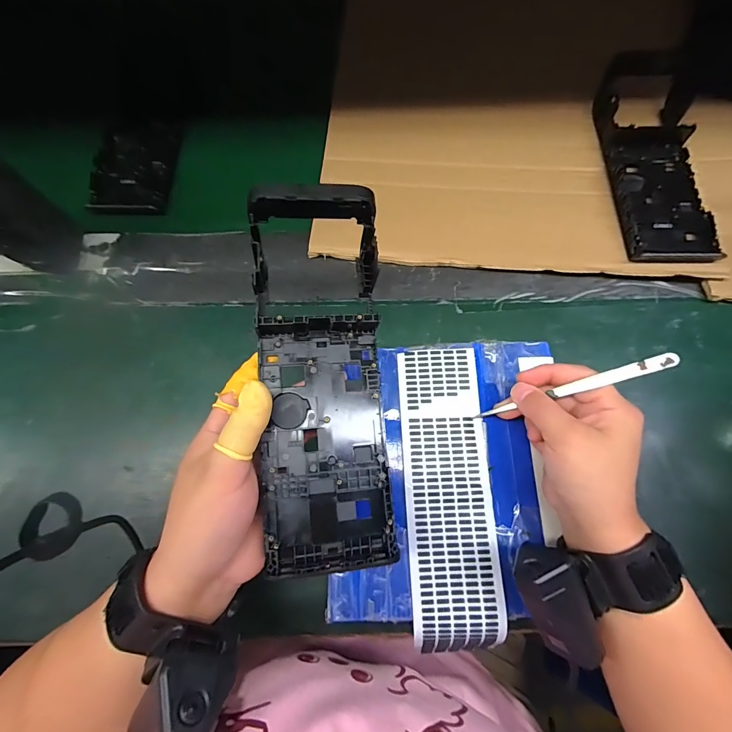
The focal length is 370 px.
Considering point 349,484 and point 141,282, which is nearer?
point 349,484

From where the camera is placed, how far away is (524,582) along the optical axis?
21.7 centimetres

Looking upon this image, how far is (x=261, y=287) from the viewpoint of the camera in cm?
23.5

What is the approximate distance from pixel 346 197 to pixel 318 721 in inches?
11.27

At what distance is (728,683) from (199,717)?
27.5 centimetres

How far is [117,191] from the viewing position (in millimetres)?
385

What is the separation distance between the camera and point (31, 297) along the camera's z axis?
0.344 meters

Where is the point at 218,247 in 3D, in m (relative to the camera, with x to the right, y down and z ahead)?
(-0.140, -0.113, 0.351)

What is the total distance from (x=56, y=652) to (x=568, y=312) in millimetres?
440

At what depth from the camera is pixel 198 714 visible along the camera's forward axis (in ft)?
0.504

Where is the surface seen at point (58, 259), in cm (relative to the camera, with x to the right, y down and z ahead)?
(-29.5, -10.2, 35.4)

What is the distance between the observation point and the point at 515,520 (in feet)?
0.917

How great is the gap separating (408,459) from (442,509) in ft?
0.145

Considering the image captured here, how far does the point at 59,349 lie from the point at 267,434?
0.831 ft

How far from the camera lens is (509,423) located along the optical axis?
29.7cm

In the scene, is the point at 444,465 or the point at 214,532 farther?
the point at 444,465

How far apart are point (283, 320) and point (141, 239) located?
0.783ft

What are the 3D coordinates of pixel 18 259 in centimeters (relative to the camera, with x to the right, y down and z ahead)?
(-31.1, -9.5, 33.0)

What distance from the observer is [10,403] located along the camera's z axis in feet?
1.041

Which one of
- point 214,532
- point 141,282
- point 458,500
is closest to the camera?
point 214,532

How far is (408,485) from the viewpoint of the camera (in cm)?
28.3

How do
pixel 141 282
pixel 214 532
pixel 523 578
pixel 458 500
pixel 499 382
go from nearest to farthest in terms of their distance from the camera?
pixel 214 532 < pixel 523 578 < pixel 458 500 < pixel 499 382 < pixel 141 282

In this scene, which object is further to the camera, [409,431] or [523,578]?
[409,431]
